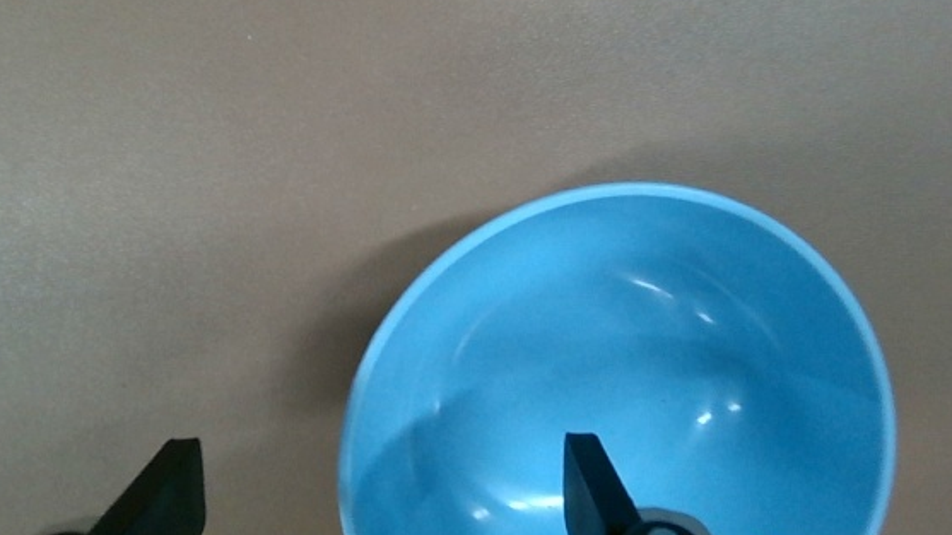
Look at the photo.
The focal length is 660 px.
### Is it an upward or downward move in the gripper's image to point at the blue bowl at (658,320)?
Should be up.

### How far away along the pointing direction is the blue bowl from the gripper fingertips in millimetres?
Around 28 mm to go.

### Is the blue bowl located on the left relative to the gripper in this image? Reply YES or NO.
NO.

